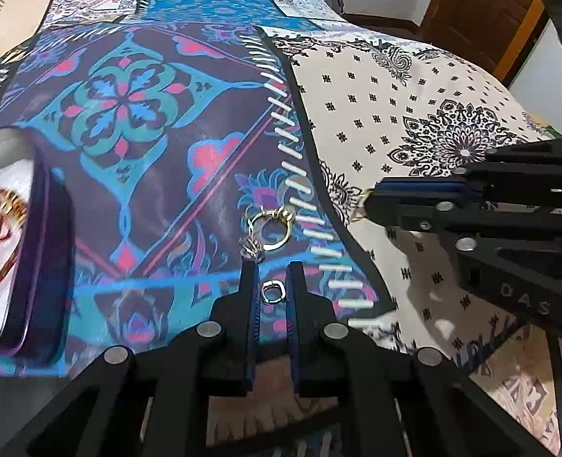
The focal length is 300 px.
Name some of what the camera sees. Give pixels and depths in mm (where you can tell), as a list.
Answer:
- small silver ring (273, 291)
- shallow purple jewelry tray (42, 253): 83 mm

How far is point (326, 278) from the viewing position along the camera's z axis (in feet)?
0.429

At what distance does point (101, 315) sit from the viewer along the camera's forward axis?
9.9 cm

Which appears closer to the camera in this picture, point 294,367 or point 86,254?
point 294,367

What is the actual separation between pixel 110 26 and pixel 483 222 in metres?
0.271

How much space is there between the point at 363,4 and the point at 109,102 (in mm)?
1918

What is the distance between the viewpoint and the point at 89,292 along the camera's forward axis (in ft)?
0.332

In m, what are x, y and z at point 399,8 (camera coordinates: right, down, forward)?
(0.811, -1.438, 1.523)

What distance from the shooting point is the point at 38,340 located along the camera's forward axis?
7.5cm

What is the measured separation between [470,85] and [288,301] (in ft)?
0.751

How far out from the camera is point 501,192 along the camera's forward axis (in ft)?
0.393

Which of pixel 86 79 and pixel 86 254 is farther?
pixel 86 79

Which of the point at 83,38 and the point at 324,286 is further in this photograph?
the point at 83,38

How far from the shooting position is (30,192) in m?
0.080

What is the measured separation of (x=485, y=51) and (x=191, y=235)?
194.6 centimetres

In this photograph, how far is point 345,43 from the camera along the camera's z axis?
21.2cm

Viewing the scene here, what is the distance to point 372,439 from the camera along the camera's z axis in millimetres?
47

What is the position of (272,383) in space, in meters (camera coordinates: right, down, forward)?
(-0.003, 0.058, 0.103)
